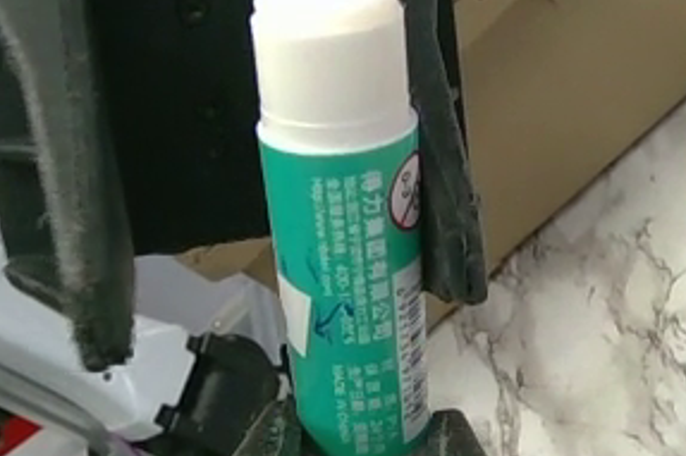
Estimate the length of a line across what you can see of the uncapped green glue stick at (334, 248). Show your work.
Real size ~ 1.8 cm
Edge pixels: (275, 252), (418, 243)
Size in pixels = sqrt((418 - 275)**2 + (252 - 243)**2) = 143 px
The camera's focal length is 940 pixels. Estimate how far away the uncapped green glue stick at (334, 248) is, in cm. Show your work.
Distance from the camera = focal length * real size / size in pixels = 940 * 1.8 / 143 = 11.8 cm
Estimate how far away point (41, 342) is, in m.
0.51
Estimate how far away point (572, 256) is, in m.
0.60
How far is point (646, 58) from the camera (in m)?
0.56
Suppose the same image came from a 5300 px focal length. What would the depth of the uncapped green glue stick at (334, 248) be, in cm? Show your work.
Distance from the camera = focal length * real size / size in pixels = 5300 * 1.8 / 143 = 66.7 cm
